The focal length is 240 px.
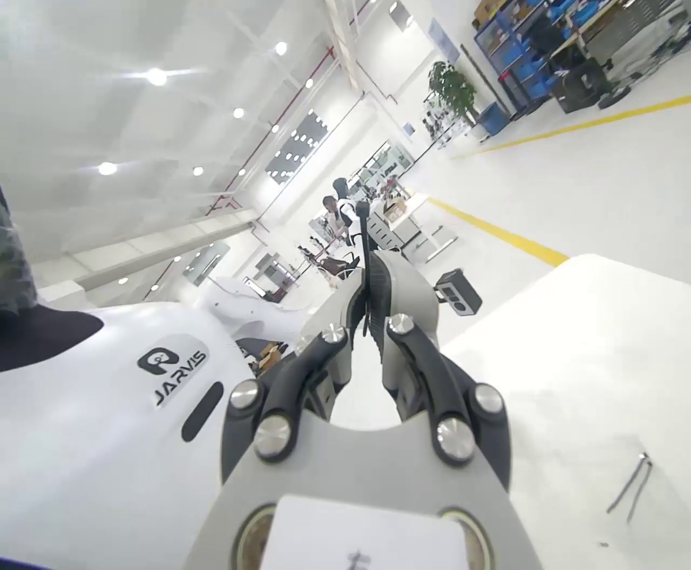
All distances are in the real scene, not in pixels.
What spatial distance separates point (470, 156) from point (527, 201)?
307.4 centimetres

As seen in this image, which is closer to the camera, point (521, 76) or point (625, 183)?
point (625, 183)

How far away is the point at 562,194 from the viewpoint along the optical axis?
2034mm

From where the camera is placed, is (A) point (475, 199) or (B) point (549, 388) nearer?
(B) point (549, 388)

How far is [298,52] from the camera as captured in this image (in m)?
5.36

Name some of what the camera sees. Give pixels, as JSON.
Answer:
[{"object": "black zip tie", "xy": [366, 238]}]

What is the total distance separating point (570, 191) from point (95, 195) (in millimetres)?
6718

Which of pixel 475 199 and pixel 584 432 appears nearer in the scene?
pixel 584 432

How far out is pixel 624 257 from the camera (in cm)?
127.2

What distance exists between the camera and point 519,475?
42.0 cm

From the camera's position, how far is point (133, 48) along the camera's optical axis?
3291 millimetres

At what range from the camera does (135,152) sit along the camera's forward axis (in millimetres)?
4207

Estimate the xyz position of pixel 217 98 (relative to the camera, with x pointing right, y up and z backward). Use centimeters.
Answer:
(-291.1, 329.6, -471.8)

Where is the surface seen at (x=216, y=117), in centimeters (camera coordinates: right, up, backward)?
(-308.2, 306.4, -495.5)

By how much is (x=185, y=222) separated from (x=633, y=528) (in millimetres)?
7677

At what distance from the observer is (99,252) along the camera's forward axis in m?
4.48

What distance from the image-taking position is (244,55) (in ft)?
15.04

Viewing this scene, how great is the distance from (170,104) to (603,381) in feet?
19.93
